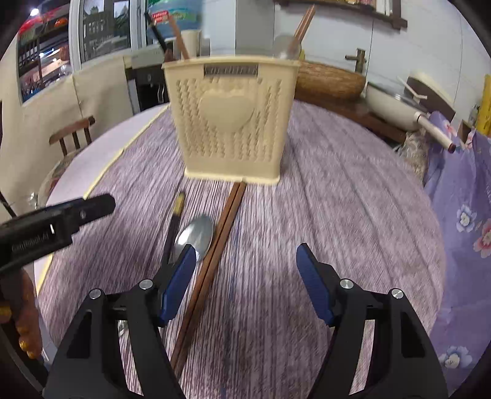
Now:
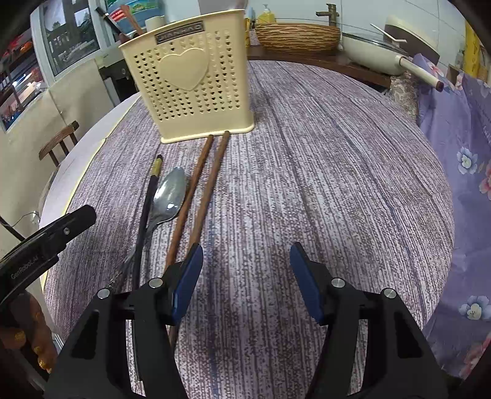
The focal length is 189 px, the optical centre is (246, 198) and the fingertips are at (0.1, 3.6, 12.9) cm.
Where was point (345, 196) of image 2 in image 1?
[354, 265]
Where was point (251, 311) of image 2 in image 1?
[263, 358]
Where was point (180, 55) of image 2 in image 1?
[226, 95]
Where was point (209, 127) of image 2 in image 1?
[237, 172]
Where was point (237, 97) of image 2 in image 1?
[272, 150]
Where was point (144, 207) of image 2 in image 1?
[165, 246]
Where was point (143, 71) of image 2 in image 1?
[183, 100]
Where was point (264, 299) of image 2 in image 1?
[276, 350]
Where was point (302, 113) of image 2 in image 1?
[325, 172]
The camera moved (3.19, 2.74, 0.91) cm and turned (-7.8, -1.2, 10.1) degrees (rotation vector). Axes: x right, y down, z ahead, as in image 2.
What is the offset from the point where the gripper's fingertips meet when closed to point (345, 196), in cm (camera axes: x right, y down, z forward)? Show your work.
Match in image 1: (354, 265)
Lens distortion: too large to triangulate
Depth by eye: about 15.7 cm
Right of the camera: about 9.1 cm
Down from the camera: about -0.1 cm
From the fingertips = (right, down, depth) - fingertips = (9.1, -0.1, 15.7) - (0.1, 3.6, 12.9) = (9.0, -3.7, 2.8) cm
Between the fingers? no
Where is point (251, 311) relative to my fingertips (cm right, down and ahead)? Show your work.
Match in image 1: (263, 358)
Lens distortion: too large to triangulate
Depth by eye: about 11.1 cm
Right of the camera: about 0.3 cm
Down from the camera: about 7.6 cm
From the fingertips = (right, down, depth) - fingertips = (0.3, 7.6, 11.1) - (0.1, 3.6, 12.9) = (0.2, 4.0, -1.8) cm
Between the fingers? no
